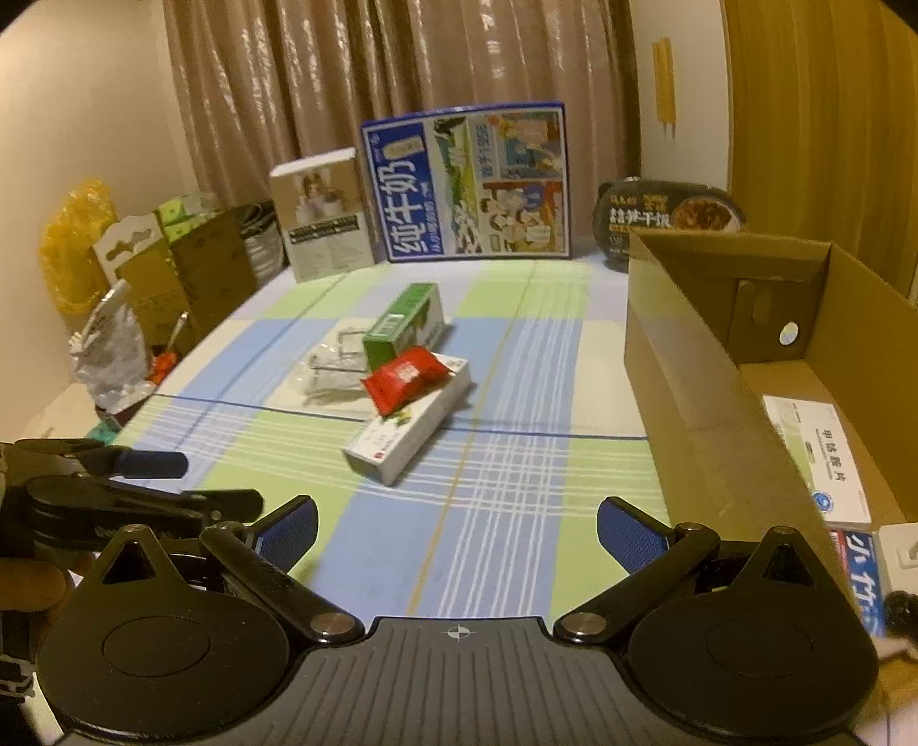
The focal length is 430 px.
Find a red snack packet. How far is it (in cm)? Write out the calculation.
Pixel: (400, 381)
Opposite edges: (372, 398), (437, 359)
Apparent span = √((437 − 372)² + (398 − 359)²) = 76 px
Physical span ≈ 5.8 cm
Distance from the camera = focal length × physical span ÷ apparent span = 430 × 5.8 ÷ 76 = 32.8 cm
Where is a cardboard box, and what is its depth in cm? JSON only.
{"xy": [712, 301], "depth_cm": 30.8}
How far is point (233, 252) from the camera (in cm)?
120.4
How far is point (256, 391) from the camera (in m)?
0.412
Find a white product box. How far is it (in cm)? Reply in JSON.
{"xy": [387, 444], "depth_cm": 29.4}
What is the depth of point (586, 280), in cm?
50.8
